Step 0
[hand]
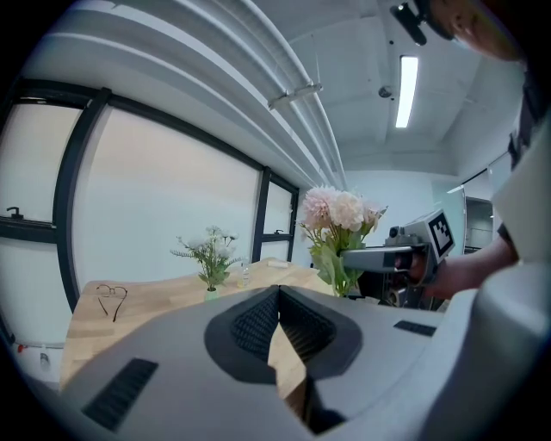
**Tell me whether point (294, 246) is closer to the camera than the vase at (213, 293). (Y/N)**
N.

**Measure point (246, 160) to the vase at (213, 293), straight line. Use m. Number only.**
1.31

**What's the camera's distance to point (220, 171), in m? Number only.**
1.14

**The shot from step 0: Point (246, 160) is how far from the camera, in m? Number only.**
1.31

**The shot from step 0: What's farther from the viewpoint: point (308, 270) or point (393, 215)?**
point (393, 215)

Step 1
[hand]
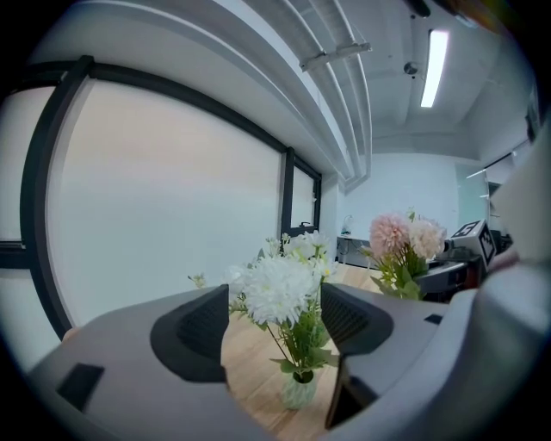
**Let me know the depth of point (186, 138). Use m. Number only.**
0.58

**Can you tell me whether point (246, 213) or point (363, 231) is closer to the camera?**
point (246, 213)

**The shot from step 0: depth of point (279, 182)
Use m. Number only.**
1.79

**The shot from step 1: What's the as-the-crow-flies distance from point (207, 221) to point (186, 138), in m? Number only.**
0.51

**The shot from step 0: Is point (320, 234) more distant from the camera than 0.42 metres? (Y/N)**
N.

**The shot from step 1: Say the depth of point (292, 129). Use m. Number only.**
0.92

